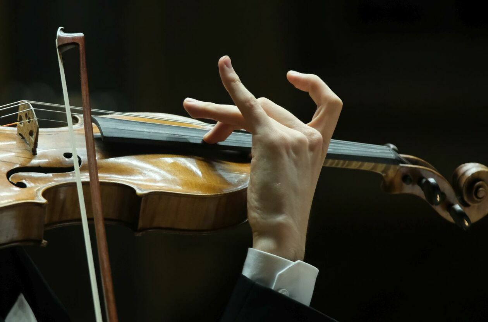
The violin bridge @ (28,126), length end to end? Roughly is fine. 5 cm.
